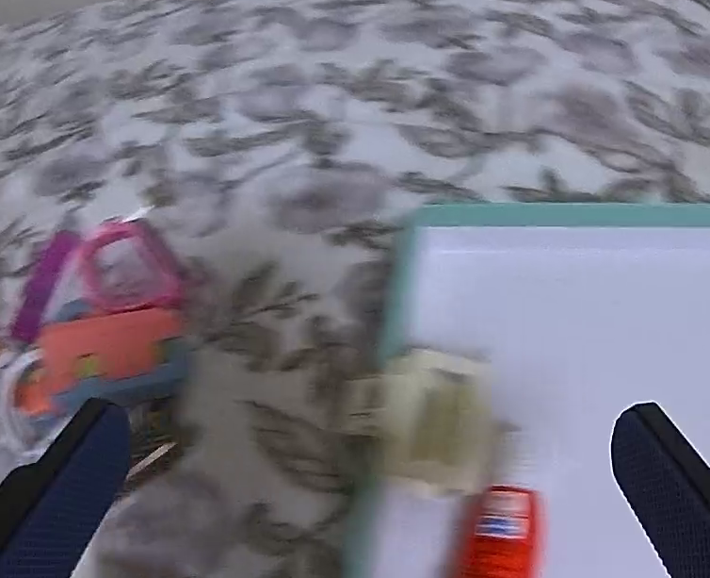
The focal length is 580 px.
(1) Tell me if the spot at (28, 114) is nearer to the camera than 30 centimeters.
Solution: No.
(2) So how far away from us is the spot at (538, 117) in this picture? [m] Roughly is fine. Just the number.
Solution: 0.32
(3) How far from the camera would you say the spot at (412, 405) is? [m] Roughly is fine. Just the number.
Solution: 0.20
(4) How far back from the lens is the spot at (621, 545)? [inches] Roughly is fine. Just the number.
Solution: 7
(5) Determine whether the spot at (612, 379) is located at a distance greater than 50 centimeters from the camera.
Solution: No.
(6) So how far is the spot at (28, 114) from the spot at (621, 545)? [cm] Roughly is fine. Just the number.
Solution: 55
